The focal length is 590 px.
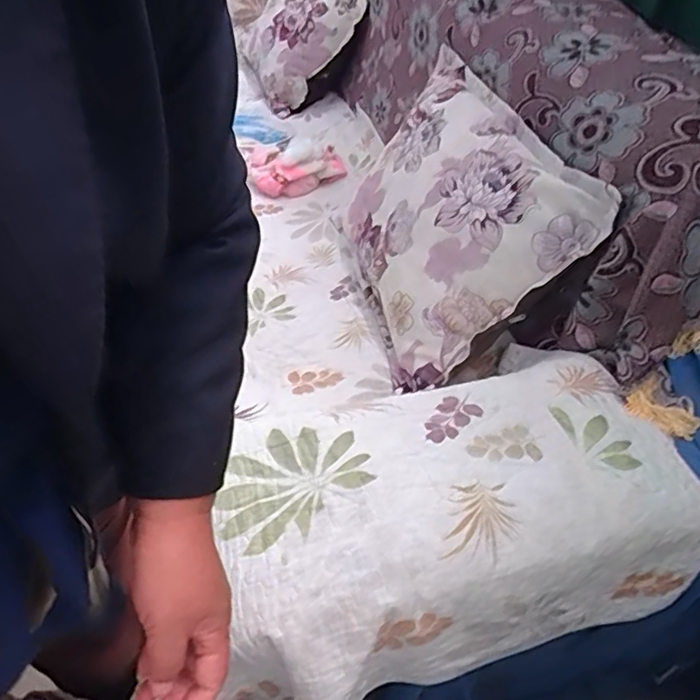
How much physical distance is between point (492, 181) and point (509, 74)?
0.897 feet

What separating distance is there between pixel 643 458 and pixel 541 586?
8.55 inches

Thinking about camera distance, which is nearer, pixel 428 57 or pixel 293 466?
pixel 293 466

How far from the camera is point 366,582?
613 millimetres

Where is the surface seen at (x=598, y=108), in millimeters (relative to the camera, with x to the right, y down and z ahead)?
(373, -362, 892)

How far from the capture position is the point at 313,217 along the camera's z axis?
1550 millimetres

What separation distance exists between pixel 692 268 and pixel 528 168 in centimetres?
30.8

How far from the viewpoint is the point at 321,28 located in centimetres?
181.9

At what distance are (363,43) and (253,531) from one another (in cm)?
158.4

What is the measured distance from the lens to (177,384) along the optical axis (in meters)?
0.368

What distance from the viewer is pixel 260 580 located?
2.005 ft

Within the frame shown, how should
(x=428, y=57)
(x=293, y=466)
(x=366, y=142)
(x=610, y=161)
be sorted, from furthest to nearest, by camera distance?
(x=366, y=142), (x=428, y=57), (x=610, y=161), (x=293, y=466)

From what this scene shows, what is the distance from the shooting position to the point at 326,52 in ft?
6.040

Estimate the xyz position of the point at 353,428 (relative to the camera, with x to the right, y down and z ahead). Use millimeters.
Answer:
(5, 99, 745)

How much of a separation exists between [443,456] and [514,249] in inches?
15.14

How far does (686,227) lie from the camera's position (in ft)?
2.463

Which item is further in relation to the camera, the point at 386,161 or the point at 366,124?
the point at 366,124

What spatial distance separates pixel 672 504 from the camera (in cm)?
70.5

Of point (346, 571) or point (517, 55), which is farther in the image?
point (517, 55)

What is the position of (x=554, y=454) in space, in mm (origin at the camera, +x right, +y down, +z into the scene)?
(252, 129, 731)

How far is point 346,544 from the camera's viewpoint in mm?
632

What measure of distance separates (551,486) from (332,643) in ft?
1.006

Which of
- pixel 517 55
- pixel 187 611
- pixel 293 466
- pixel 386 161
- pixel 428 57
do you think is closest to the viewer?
pixel 187 611
